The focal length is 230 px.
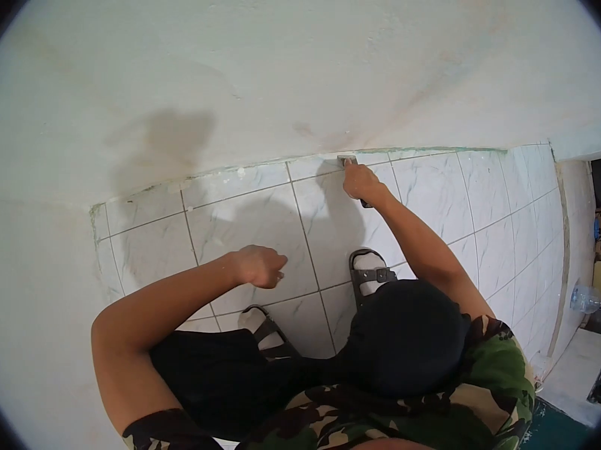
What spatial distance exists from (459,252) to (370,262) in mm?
360

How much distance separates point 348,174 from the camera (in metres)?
0.49

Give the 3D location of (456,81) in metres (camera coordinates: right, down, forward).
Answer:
(0.262, -0.243, 0.266)

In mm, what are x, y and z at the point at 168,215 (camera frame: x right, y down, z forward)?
(-360, -25, 558)

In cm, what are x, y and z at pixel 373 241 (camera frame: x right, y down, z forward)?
(19.8, 4.6, 61.0)

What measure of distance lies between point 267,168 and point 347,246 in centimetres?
29.3

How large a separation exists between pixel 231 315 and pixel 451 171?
2.676 feet

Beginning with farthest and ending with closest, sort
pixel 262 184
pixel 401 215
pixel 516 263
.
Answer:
pixel 516 263 > pixel 262 184 > pixel 401 215

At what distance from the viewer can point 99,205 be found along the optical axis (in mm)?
522

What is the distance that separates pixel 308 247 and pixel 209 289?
33.6 centimetres

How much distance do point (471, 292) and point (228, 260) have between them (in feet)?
1.19

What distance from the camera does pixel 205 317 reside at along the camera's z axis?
572 millimetres

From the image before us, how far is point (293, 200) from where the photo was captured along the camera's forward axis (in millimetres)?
589

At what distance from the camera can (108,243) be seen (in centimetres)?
53.2

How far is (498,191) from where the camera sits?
66.8 cm

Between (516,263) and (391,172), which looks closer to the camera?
(391,172)

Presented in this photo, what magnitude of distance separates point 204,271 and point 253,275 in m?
0.08

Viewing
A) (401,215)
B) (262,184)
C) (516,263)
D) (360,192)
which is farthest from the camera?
(516,263)

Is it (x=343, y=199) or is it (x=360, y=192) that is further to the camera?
(x=343, y=199)

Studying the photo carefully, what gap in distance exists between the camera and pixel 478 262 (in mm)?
649

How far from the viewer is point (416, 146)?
0.63 m

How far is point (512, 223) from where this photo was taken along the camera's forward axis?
0.68 metres
